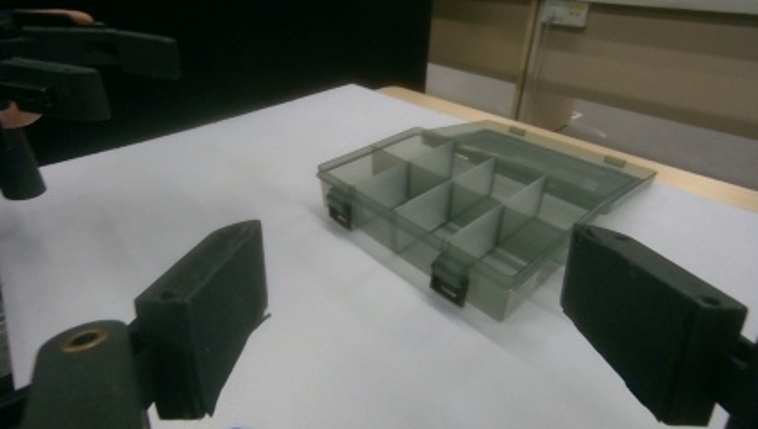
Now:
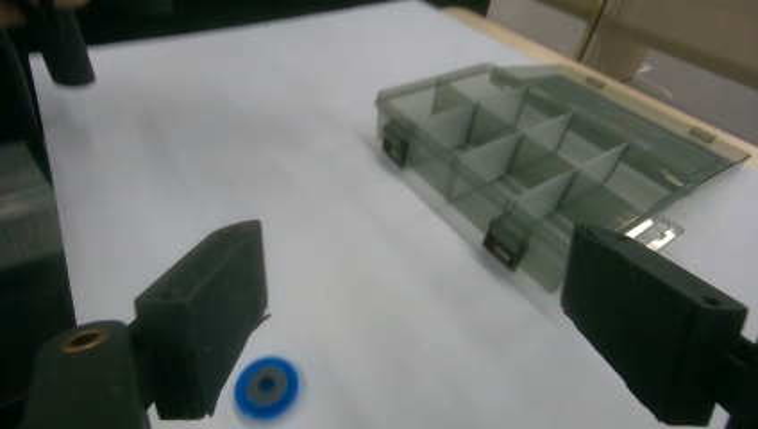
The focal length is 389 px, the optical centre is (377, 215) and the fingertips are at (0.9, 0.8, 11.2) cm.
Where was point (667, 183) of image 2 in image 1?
[589, 206]
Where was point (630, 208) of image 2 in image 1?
[562, 233]
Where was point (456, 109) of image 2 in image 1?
[390, 170]
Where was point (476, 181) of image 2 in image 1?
[416, 230]
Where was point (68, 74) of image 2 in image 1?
[20, 186]
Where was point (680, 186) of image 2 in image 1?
[597, 206]
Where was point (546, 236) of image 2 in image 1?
[483, 269]
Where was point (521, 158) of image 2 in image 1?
[456, 204]
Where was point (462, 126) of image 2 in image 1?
[399, 184]
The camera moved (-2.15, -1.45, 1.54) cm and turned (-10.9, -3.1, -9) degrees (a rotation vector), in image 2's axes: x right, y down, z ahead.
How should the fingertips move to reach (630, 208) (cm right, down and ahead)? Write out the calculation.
In image 1: (562, 233)
Lens distortion: small
With the camera's turn undone = (562, 233) rotated by (10.9, 3.1, 9) degrees = (590, 190)
Disparity in x = 590 - 630 = -40 px
Pixels from centre = 590 - 377 = 213 px
Depth = (focal length · move right - pixels from centre · move ahead) / disparity = (389 · (-2.15) - 213 · 1.54) / (-40) = (-836.35 - 328.02) / (-40) = -1164.37 / (-40) = 29.1 cm
Right of the camera ≈ 19.1 cm
Down from the camera ≈ -0.6 cm
From the fingertips = (right, down, depth) - fingertips = (19.1, -0.6, 29.1) - (0.9, 0.8, 11.2) = (18.2, -1.4, 17.9) cm
Between the fingers? no
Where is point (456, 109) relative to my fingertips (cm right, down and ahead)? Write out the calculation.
In image 1: (390, 170)
Lens distortion: small
With the camera's turn undone = (390, 170) rotated by (10.9, 3.1, 9) degrees = (425, 97)
Disparity in x = 425 - 456 = -31 px
Pixels from centre = 425 - 377 = 48 px
Depth = (focal length · move right - pixels from centre · move ahead) / disparity = (389 · (-2.15) - 48 · 1.54) / (-31) = (-836.35 - 73.92) / (-31) = -910.27 / (-31) = 29.4 cm
Right of the camera = (x - centre x) · depth / focal length = (456 - 377) · 29.4 / 389 = 6.0 cm
Down from the camera = (y - centre y) · depth / focal length = (109 - 215) · 29.4 / 389 = -8.0 cm
From the fingertips = (right, down, depth) - fingertips = (6.0, -8.0, 29.4) - (0.9, 0.8, 11.2) = (5.1, -8.8, 18.2) cm
Between the fingers? no
